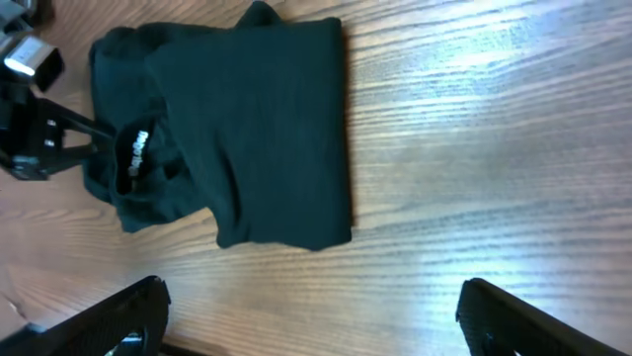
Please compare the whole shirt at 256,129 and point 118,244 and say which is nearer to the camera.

whole shirt at 256,129

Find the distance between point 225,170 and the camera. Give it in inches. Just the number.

11.8

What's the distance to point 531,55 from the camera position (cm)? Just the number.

18.7

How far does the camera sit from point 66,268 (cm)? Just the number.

56.4

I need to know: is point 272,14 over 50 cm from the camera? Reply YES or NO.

NO

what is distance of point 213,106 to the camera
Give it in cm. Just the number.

28.8

